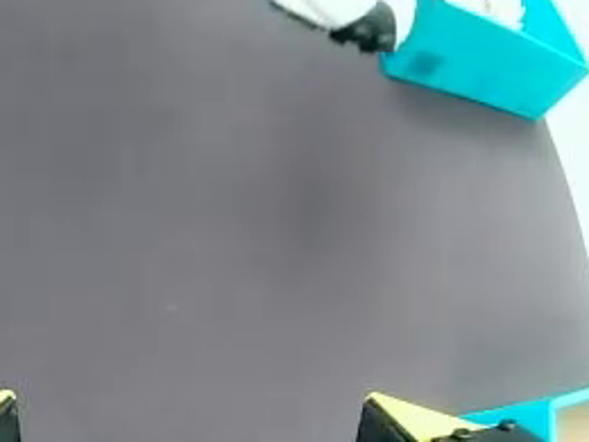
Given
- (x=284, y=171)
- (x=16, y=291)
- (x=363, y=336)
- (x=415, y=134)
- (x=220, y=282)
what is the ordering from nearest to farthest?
(x=16, y=291) < (x=220, y=282) < (x=363, y=336) < (x=284, y=171) < (x=415, y=134)

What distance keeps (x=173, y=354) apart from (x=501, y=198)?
1.477 ft

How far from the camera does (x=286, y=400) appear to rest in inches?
14.93

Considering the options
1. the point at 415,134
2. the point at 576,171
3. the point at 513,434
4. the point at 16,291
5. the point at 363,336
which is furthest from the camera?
the point at 576,171

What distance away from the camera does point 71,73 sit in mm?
427

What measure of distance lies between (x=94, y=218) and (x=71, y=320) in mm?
91

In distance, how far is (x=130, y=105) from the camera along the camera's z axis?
1.434 feet

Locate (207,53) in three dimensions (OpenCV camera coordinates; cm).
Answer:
(-9.1, -18.6, 50.0)

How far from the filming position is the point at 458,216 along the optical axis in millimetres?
537

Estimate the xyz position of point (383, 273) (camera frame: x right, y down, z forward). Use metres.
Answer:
(0.089, 0.050, 0.465)

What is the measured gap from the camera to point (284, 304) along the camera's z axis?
41.3 cm

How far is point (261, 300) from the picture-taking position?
1.334 ft

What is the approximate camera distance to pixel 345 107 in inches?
21.19

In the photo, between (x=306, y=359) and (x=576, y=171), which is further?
(x=576, y=171)

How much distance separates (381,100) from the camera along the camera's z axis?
1.860 ft

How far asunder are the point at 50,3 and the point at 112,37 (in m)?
0.10

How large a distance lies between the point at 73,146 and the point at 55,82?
81 millimetres

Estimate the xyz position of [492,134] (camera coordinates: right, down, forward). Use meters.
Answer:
(0.286, -0.119, 0.630)

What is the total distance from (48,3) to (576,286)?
76.8 cm

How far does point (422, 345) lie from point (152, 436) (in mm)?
266

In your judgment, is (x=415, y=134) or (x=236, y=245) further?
(x=415, y=134)

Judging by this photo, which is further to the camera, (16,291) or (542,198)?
(542,198)

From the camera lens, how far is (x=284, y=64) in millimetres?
533
